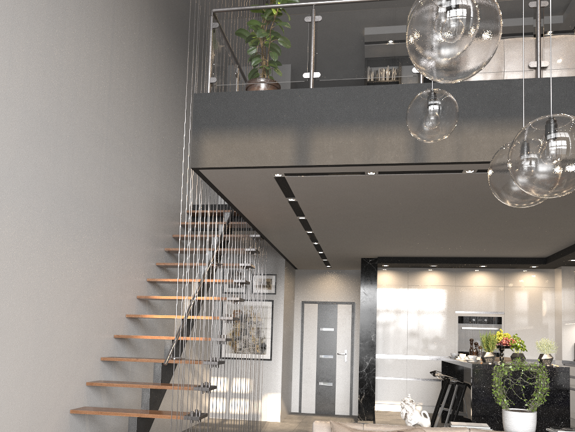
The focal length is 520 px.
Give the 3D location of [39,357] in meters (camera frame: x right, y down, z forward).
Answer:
(-1.97, 1.11, 4.01)

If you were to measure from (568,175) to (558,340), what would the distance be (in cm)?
728

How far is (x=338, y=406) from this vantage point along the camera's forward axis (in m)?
9.01

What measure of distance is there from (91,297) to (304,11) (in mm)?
5168

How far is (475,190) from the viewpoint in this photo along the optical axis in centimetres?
453

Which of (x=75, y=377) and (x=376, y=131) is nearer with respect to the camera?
(x=376, y=131)

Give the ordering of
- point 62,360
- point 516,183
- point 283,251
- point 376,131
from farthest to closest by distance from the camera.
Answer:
point 283,251 → point 62,360 → point 376,131 → point 516,183

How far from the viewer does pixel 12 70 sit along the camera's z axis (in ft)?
13.1

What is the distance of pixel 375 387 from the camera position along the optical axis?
801 cm

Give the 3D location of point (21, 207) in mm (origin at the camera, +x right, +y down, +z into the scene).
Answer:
(-1985, -56, 3960)

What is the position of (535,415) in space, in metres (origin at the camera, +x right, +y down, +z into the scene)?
(1.64, 1.30, 3.27)

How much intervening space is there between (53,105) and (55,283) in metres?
1.45

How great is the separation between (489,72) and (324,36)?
1.28m

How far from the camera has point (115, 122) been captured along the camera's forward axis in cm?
550

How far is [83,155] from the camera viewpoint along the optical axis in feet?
16.0

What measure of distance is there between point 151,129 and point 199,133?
2.37 m

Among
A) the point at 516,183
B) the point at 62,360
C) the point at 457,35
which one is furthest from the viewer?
the point at 62,360

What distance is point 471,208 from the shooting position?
16.7 ft

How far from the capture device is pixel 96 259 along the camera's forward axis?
4973 millimetres

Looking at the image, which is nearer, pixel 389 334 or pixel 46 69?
pixel 46 69

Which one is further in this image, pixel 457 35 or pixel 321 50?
pixel 321 50

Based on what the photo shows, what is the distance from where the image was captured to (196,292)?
430cm

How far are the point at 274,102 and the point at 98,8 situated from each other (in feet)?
7.49
